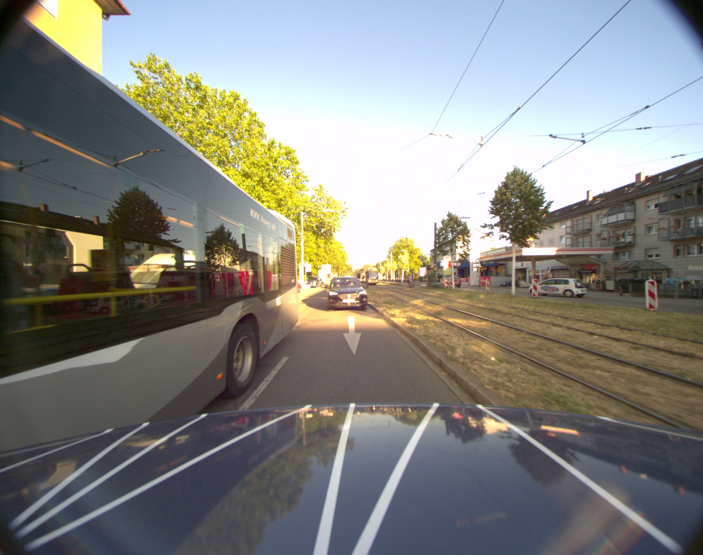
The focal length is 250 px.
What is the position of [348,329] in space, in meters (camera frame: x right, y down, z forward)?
(-0.14, 1.63, 8.14)

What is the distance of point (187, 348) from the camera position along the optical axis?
2248mm

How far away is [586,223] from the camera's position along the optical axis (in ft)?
126

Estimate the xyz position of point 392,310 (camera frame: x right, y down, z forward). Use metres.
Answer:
(1.90, 1.42, 11.73)

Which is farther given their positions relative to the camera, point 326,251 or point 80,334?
point 326,251

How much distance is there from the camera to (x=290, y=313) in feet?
18.9

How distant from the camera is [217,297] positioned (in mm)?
3131

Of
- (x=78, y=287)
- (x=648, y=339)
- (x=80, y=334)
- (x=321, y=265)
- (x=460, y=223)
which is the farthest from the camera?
(x=321, y=265)

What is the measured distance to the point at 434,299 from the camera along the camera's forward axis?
17.8 m

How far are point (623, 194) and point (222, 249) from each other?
171 ft

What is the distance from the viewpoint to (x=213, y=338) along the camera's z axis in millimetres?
2683

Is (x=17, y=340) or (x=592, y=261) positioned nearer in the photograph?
(x=17, y=340)

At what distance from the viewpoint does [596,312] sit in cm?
1022

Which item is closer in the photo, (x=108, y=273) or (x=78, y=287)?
(x=78, y=287)

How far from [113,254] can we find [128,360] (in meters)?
3.46

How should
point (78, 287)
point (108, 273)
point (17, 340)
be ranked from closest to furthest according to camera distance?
point (17, 340), point (78, 287), point (108, 273)

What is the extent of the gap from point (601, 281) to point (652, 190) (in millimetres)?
12344

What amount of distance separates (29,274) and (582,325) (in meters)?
12.6

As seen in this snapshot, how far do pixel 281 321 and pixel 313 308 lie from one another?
8581mm

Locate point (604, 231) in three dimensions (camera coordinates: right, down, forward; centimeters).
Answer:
(3580, -701, 3510)

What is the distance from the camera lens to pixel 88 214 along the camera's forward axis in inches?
123

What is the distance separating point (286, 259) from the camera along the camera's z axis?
5.63 metres

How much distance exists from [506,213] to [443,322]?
430 inches
